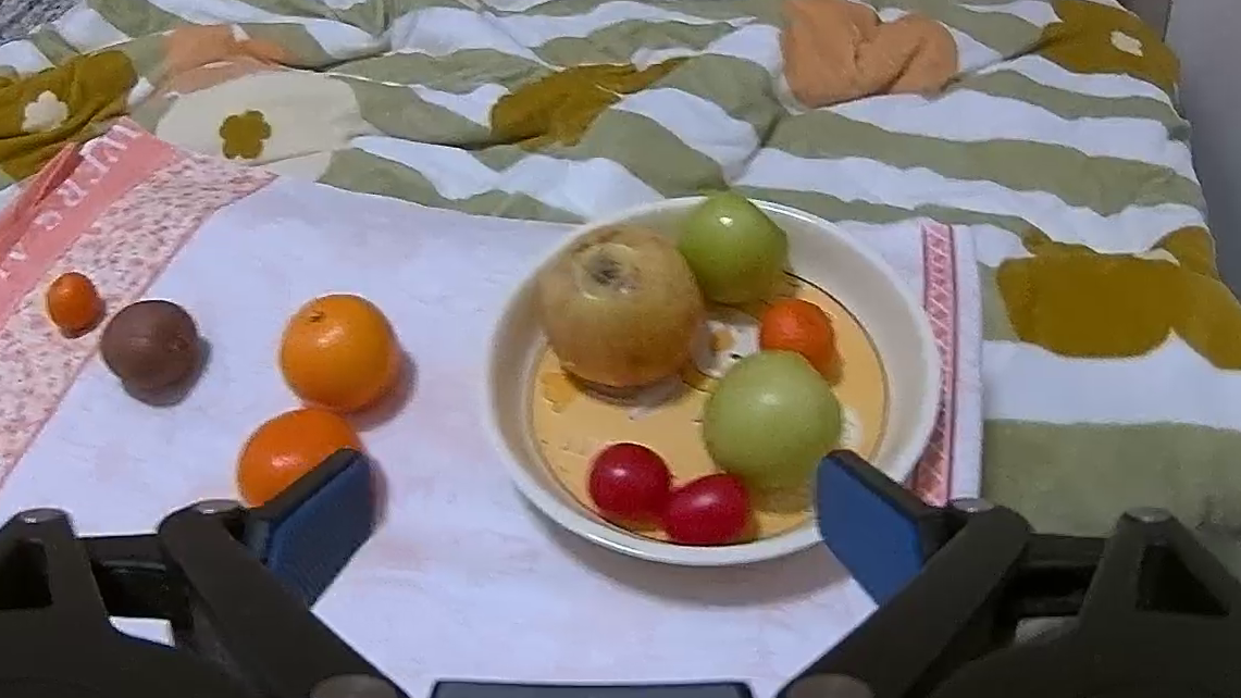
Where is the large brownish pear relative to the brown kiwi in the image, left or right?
Right.

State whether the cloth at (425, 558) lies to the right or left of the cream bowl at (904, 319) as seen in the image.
Left.

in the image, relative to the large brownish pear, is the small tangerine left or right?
Left.

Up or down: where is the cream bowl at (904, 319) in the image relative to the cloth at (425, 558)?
Up.

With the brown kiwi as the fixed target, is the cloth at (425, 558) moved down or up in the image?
Up.

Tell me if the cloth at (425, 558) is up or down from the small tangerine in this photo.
Down.

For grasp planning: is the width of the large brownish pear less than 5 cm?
No.

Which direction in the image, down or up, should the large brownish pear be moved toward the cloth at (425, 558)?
Down.

